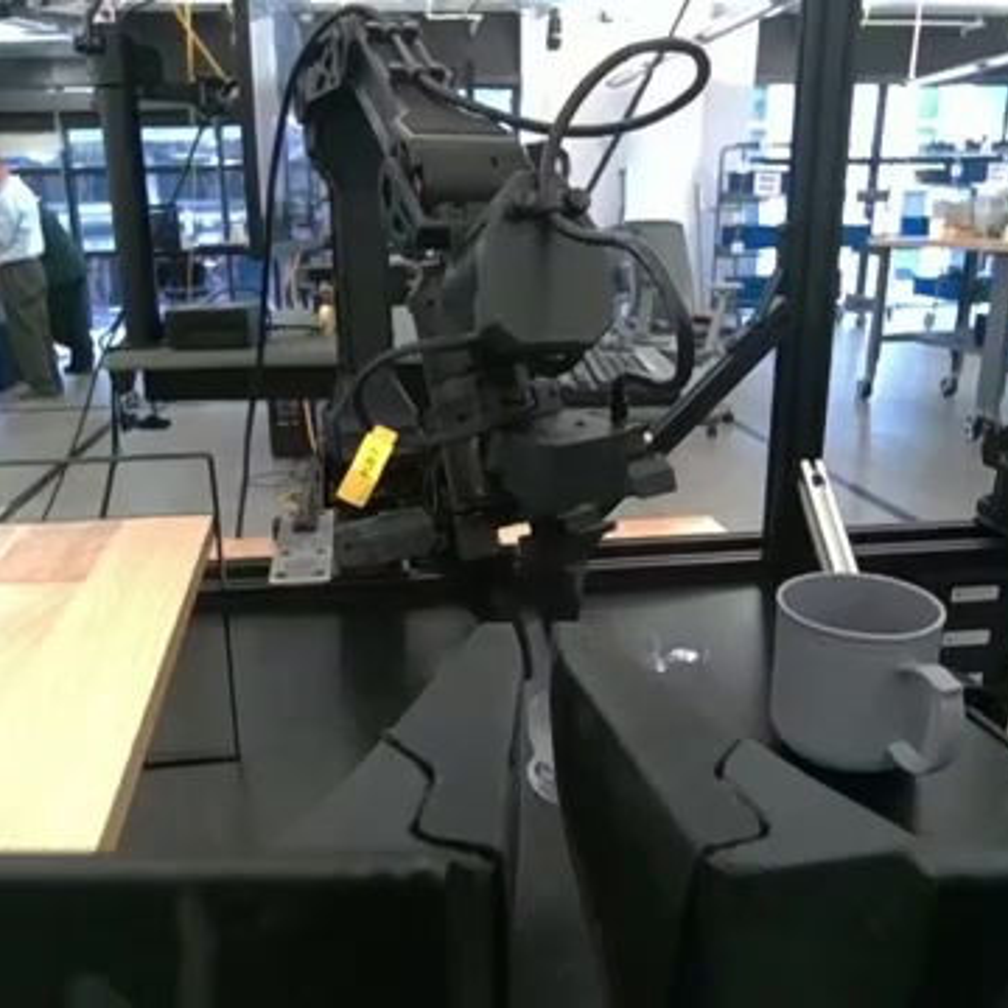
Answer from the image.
Does the mug have a width smaller than 4cm?

Nope.

hey, quick one: which side does the handle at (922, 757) need to scoot toward to be centred horizontally in the picture?

Left.

